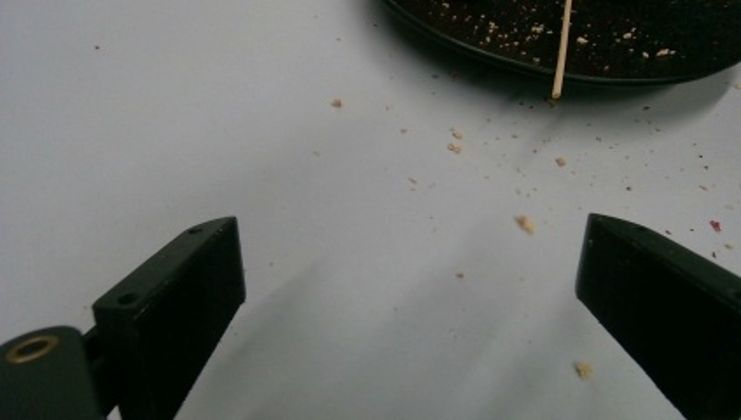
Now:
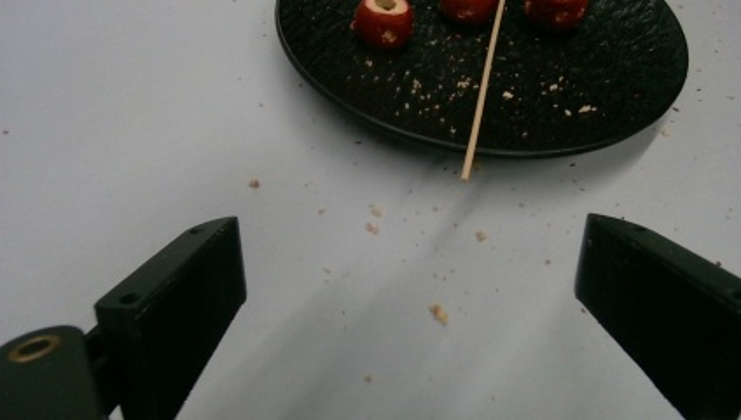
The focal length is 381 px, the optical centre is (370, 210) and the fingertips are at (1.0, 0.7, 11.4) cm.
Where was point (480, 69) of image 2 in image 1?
[553, 18]
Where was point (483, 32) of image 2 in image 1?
out of view
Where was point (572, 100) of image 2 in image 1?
[647, 47]
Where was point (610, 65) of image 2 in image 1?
[683, 20]
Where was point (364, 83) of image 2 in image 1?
[444, 19]
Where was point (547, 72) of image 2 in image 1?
[619, 24]
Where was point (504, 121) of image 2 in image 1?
[582, 59]
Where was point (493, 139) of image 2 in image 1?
[576, 69]
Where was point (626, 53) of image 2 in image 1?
[699, 9]
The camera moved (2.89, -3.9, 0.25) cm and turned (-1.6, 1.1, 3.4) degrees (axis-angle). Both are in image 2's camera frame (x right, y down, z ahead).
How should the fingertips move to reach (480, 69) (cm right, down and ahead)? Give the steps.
Same point in image 1: (553, 18)
Lens distortion: small
Without the rotation = (553, 18) rotated by (1.6, -1.1, -3.4) degrees = (535, -4)
Shift in y = -4 - 69 = -73 px
Pixels from centre = -4 - 210 = -214 px
Depth = (focal length · move down - pixels from centre · move ahead) / shift = (381 · (-3.9) - (-214) · 0.25) / (-73) = (-1485.9 - (-53.5)) / (-73) = -1432.4 / (-73) = 19.6 cm
Right of the camera = (x - centre x) · depth / focal length = (480 - 370) · 19.6 / 381 = 5.7 cm
Down from the camera = (y - centre y) · depth / focal length = (69 - 210) · 19.6 / 381 = -7.3 cm
Offset = (right, down, depth) - fingertips = (5.7, -7.3, 19.6) - (1.0, 0.7, 11.4) = (4.7, -8.0, 8.2) cm
Is that point where the fingertips would close? no
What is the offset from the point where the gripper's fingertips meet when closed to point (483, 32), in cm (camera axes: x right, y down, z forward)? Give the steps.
Same point in image 1: out of view, so can't triangulate
Estimated depth ≈ 21.0 cm
Right of the camera = (x - centre x) · depth / focal length = (483 - 370) · 21.0 / 381 = 6.2 cm
Down from the camera = (y - centre y) · depth / focal length = (32 - 210) · 21.0 / 381 = -9.8 cm
Offset = (right, down, depth) - fingertips = (6.2, -9.8, 21.0) - (1.0, 0.7, 11.4) = (5.2, -10.5, 9.6) cm
Is that point where the fingertips would close? no
